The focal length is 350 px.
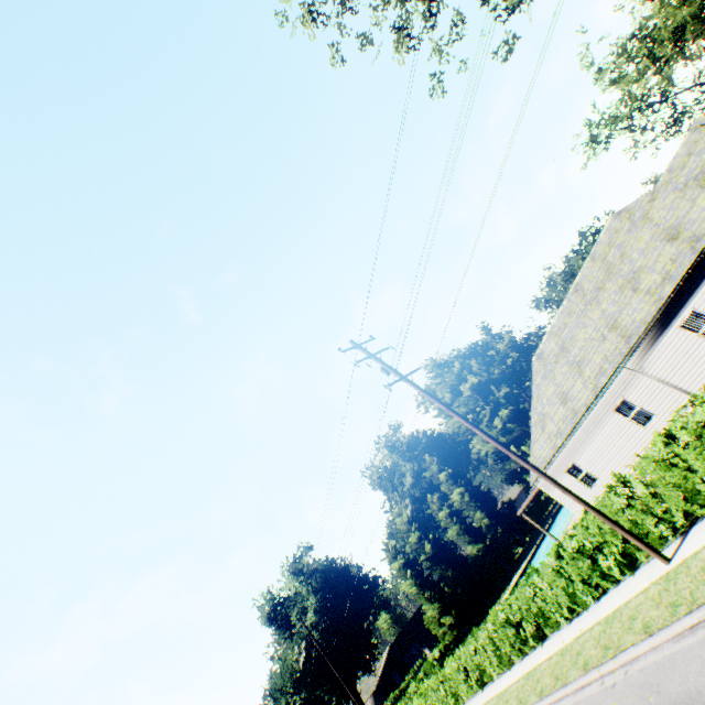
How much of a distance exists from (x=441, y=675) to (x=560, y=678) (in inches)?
513

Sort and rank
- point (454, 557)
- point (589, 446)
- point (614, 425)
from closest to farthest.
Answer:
point (614, 425)
point (589, 446)
point (454, 557)

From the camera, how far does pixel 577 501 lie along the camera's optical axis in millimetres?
10242

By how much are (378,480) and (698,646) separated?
204ft

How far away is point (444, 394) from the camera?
179 ft

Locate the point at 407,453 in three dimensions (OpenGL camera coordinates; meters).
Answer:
(9.56, -17.67, -61.81)

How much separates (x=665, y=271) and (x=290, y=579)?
173ft

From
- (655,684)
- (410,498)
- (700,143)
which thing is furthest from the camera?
(410,498)

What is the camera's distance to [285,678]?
143 ft

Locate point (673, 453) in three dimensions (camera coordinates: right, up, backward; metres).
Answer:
(8.23, -2.58, -9.03)

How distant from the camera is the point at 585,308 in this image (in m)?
20.4

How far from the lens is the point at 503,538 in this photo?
44.5 metres

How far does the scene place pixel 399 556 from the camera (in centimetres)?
4053

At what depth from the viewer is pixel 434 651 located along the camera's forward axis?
36.2m

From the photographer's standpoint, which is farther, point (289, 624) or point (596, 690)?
point (289, 624)

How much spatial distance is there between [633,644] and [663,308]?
1302 centimetres

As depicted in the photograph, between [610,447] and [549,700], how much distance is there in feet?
41.4

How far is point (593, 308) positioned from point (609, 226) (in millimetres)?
4679

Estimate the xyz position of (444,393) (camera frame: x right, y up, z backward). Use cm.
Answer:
(1526, -686, -5850)

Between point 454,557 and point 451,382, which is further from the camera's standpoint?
point 451,382

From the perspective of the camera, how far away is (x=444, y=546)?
42.7m

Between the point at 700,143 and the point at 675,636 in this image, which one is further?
the point at 700,143

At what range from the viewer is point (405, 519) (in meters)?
44.7
